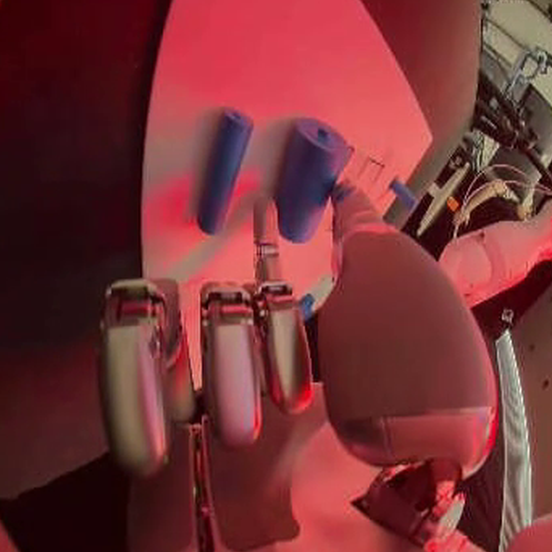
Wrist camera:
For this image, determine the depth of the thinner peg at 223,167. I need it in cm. 9.2
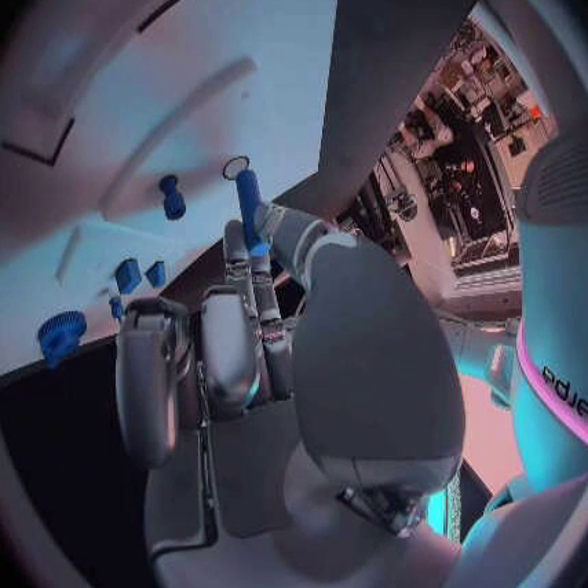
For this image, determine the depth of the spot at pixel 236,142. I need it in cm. 10.7
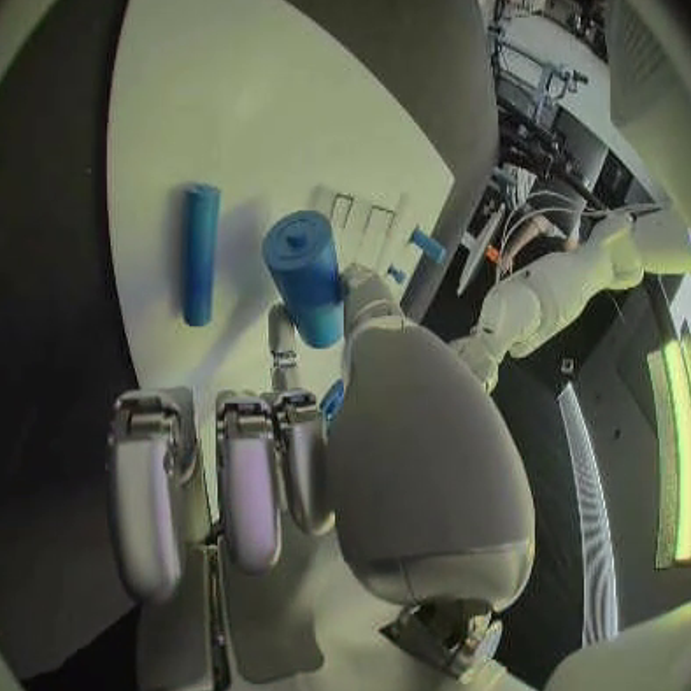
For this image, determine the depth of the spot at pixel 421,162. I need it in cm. 21.6
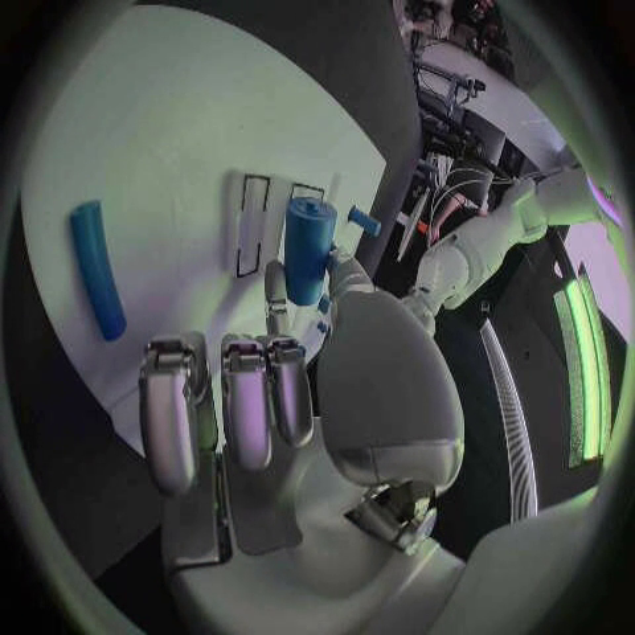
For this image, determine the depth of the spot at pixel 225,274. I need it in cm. 12.1
